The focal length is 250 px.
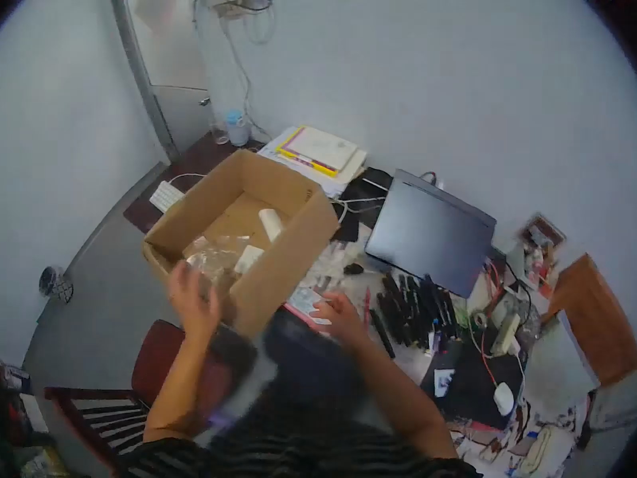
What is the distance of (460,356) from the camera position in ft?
1.843

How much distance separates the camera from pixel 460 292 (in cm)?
62.3

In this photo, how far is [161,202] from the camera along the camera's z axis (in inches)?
31.94

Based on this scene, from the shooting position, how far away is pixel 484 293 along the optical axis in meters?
0.662

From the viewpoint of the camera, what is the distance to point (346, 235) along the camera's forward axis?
72.6 cm

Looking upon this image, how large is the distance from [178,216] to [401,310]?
63.9 centimetres

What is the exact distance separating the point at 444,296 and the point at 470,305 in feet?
0.373

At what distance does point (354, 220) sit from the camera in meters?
0.760

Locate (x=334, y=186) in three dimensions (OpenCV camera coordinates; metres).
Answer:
(0.052, -0.164, 0.751)

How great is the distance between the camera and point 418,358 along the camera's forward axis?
56.1cm

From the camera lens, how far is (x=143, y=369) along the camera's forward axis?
2.242 feet

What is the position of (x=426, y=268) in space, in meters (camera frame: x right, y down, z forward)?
(0.307, 0.080, 0.645)

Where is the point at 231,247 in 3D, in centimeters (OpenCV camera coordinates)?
(-24.9, 2.2, 67.9)

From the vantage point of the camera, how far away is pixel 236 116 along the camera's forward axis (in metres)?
0.857

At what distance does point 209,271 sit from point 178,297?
250 millimetres

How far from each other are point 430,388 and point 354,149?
77.8cm

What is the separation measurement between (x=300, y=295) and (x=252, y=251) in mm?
170

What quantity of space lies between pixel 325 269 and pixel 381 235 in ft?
0.594
